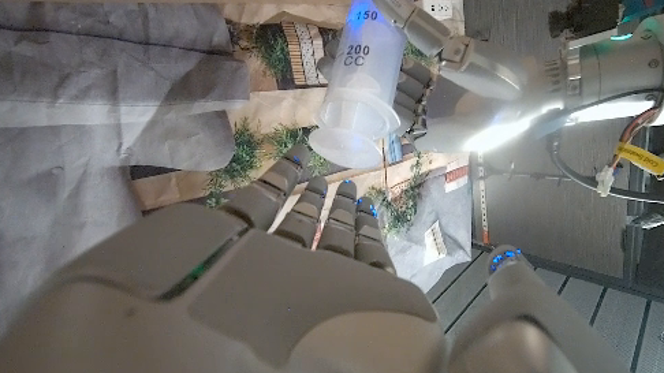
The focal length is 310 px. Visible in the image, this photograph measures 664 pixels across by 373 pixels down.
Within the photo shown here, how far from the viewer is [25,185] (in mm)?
449

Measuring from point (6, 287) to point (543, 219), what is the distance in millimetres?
2402

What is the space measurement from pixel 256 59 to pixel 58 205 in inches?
14.38

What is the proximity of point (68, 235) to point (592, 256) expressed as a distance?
2.387m

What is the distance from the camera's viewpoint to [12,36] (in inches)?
17.02

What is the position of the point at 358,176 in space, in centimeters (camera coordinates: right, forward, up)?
(7.0, 76.4, 2.3)

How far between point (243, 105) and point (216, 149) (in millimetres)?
89

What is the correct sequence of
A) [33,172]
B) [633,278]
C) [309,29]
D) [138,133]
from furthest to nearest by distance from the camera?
[633,278] > [309,29] > [138,133] > [33,172]

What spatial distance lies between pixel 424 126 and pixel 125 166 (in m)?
0.494

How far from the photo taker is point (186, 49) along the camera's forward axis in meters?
0.549

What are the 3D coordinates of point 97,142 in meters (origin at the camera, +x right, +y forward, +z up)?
(-0.350, 0.499, 0.062)

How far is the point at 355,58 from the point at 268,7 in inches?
19.83

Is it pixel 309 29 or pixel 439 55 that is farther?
pixel 309 29

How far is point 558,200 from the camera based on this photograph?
183.9 cm

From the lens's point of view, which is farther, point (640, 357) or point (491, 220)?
point (491, 220)

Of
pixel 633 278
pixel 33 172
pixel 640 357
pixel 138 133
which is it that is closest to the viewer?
pixel 33 172

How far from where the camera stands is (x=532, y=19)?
1.383m

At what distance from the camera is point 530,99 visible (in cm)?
21.4

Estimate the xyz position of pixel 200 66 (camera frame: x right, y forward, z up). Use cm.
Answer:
(-22.8, 56.0, 19.6)

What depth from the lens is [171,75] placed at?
545mm

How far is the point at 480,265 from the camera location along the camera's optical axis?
2.243 metres

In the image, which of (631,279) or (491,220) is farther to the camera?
(491,220)

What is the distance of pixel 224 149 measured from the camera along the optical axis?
0.572 m
